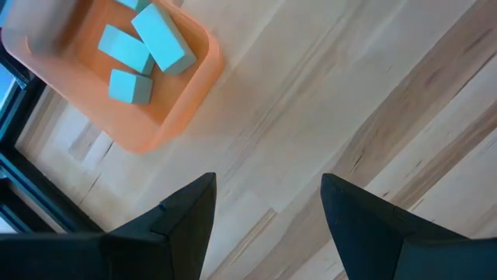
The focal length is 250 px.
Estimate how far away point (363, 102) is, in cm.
24.2
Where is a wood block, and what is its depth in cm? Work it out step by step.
Pixel: (130, 86)
Endpoints: (126, 102), (133, 73)
Size in the image = √((133 − 126)² + (102 − 73)²) = 30 px
Physical size ≈ 3.0 cm
Distance from the camera = focal length × physical size ÷ size in the image = 250 × 3.0 ÷ 30 = 25.0 cm
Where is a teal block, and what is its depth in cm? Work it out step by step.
Pixel: (152, 22)
Endpoints: (148, 49), (178, 30)
Size in the image = √((178 − 148)² + (49 − 30)²) = 36 px
Physical size ≈ 3.4 cm
Distance from the camera = focal length × physical size ÷ size in the image = 250 × 3.4 ÷ 36 = 23.6 cm
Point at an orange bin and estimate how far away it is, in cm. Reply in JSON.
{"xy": [52, 31], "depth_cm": 27.1}
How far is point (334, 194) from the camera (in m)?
0.094
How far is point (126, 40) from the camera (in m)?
0.266
